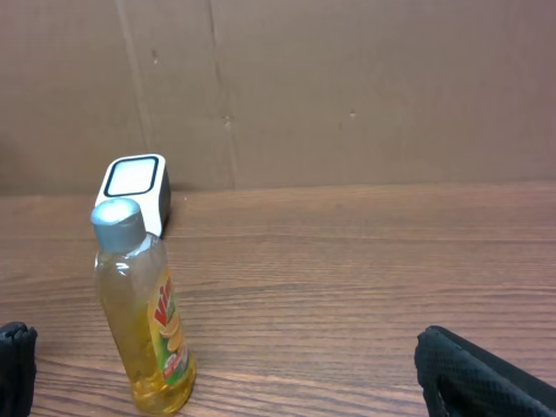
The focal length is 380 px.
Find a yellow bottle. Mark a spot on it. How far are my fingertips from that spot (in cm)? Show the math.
Where the fingertips would meet: pixel (234, 344), depth ≈ 9.5 cm
Yellow bottle: pixel (133, 274), depth ≈ 23.8 cm
Ahead = object depth − fingertip depth = 23.8 − 9.5 = 14.3 cm
Right of the fingertips ≈ -6.4 cm
Down from the fingertips ≈ 0.9 cm
Distance = √(ahead² + right² + down²) = √(14.3² + (-6.4)² + 0.9²) = 15.7 cm
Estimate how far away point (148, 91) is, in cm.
61.8
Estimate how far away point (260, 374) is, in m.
0.308
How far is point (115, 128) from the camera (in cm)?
66.1
